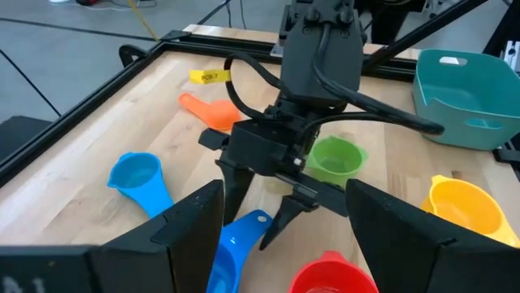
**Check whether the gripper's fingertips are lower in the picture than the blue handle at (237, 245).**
No

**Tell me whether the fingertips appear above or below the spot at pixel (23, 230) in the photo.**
Above

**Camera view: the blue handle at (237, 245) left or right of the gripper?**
Left

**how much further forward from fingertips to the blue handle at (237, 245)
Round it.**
Roughly 12 cm

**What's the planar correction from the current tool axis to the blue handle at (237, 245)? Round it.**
4 cm to the left / 12 cm down

